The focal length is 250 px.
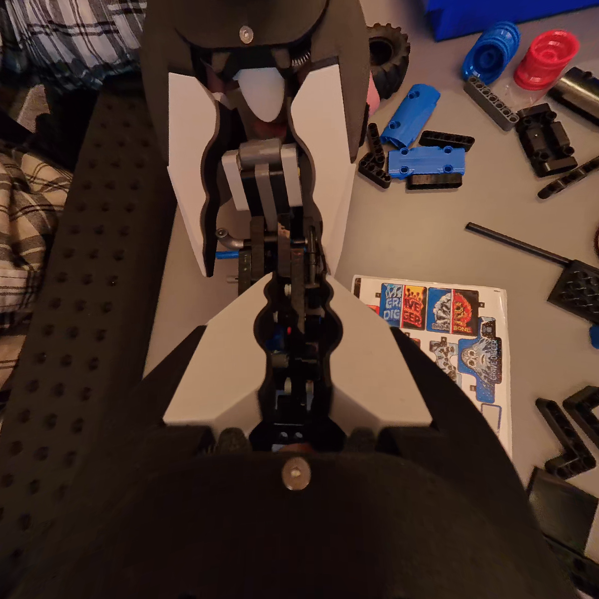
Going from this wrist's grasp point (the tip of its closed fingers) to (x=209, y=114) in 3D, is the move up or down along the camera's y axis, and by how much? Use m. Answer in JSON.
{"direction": "up", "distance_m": 0.076}

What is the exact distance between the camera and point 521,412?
0.160 meters

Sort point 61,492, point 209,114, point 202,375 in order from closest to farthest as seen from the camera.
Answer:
1. point 202,375
2. point 209,114
3. point 61,492

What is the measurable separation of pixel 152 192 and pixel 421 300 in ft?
0.776

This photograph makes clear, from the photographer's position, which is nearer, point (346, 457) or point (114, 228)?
point (346, 457)

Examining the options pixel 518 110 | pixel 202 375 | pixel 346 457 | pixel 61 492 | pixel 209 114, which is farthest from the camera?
pixel 518 110

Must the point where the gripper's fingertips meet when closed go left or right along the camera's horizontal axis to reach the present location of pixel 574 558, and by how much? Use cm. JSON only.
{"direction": "right", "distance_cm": 14.9}

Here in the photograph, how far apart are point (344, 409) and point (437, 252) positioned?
163mm

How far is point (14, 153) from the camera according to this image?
0.261 m

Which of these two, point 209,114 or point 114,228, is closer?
point 209,114

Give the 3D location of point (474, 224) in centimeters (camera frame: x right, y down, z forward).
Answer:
(12.8, -5.5, 18.4)

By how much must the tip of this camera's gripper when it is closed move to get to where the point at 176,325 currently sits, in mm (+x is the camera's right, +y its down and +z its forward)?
(-101, 36, 54)

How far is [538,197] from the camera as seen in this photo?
0.608 feet

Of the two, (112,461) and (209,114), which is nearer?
(112,461)

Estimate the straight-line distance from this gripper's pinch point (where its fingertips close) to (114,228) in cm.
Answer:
17.1

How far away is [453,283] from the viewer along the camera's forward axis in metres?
0.182

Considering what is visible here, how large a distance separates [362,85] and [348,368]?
0.407 ft

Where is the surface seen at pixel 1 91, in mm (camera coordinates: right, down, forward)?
(-1429, -996, 1204)

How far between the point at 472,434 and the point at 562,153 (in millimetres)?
237

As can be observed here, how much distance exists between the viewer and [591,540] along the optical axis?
0.466 feet

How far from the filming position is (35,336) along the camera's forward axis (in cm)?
19.9

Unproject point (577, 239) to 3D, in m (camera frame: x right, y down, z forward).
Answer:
(0.194, -0.042, 0.176)

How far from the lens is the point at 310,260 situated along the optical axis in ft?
0.483

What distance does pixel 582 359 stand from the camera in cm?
16.1

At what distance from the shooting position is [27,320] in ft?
0.704

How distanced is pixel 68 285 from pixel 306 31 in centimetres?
23.7

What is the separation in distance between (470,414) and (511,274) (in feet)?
0.532
